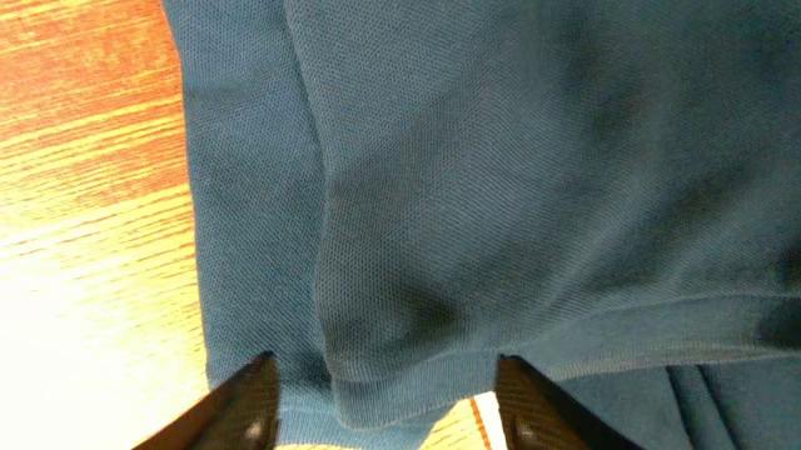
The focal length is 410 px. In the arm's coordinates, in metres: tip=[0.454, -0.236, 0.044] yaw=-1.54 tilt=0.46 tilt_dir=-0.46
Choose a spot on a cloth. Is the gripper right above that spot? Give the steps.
Cloth: at (496, 170)
Where the gripper would land: (380, 346)
Offset right in the image ≈ 0.036 m
Offset up in the image ≈ 0.050 m
Image right, in the arm's axes = (cos(yaw), sin(yaw)) = (cos(-1.54), sin(-1.54)) = (0.031, -1.000)
Image up, in the arm's axes = (-sin(yaw), cos(yaw)) = (1.000, 0.031)
Move = offset right × image right + offset up × image up = 0.036 × (0.031, -1.000) + 0.050 × (1.000, 0.031) = (0.051, -0.034) m
Target = tip + move = (0.454, -0.236) + (0.051, -0.034) = (0.505, -0.270) m
Distance to move = √(0.051² + (-0.034)²) = 0.061 m
Lined up (within 0.02 m)? 0.061 ≥ 0.02, so no
